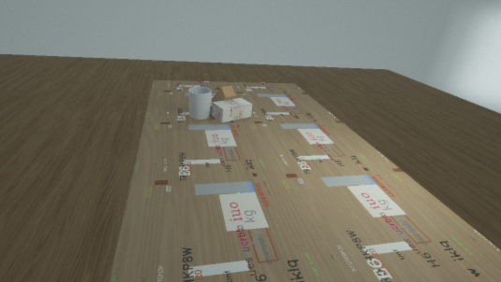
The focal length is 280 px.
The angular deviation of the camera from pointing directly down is 62 degrees.
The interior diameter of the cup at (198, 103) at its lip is 6.4 cm.
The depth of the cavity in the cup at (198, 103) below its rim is 8.1 cm.
